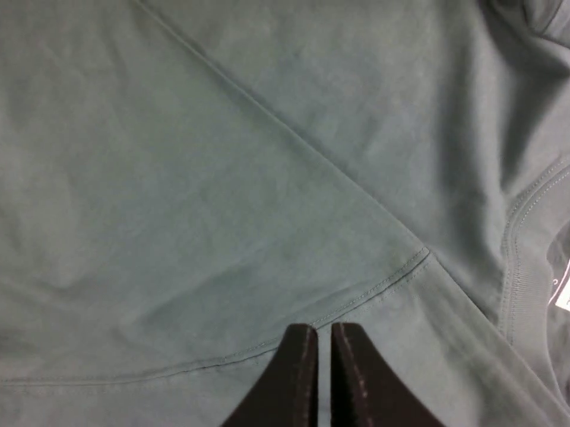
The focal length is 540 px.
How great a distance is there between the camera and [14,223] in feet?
0.837

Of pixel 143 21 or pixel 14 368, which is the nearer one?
pixel 14 368

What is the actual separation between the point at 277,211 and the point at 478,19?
0.153 metres

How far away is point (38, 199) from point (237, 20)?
5.16 inches

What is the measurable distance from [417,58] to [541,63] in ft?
0.229

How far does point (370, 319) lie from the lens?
0.867 feet

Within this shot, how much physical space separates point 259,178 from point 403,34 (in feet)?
0.364

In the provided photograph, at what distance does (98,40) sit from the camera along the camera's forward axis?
26.9 cm

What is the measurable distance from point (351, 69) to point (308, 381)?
0.733ft

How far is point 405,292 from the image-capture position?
269 millimetres

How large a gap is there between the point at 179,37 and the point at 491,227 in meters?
0.188

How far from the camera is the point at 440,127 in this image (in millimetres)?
286

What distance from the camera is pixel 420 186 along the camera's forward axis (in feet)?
0.921

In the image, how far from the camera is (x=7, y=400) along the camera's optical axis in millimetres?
247

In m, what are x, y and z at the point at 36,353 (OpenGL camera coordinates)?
(-0.113, -0.064, -0.250)

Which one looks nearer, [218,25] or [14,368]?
[14,368]

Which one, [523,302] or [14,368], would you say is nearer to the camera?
[14,368]

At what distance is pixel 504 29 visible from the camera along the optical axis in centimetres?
29.2

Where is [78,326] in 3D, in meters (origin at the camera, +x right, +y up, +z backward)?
(-0.095, -0.052, -0.254)

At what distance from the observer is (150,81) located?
0.270m

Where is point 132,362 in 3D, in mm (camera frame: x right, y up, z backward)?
(-71, -70, -254)
